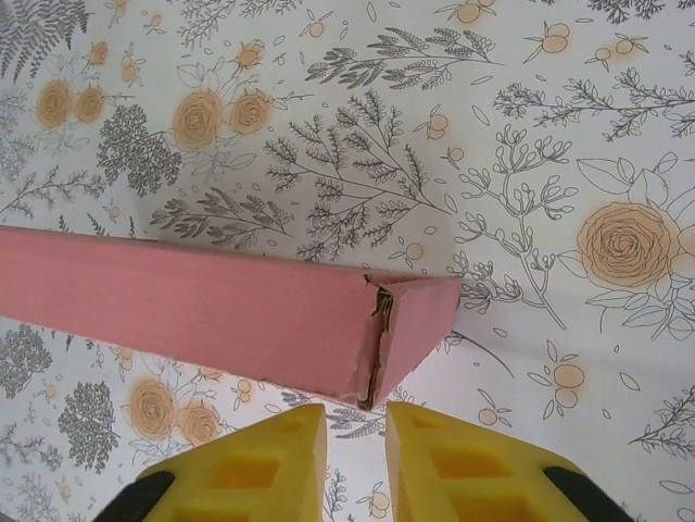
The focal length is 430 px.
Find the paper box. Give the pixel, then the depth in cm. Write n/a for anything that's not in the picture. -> (186, 310), 12.5 centimetres
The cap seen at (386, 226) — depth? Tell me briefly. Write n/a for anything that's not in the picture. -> n/a
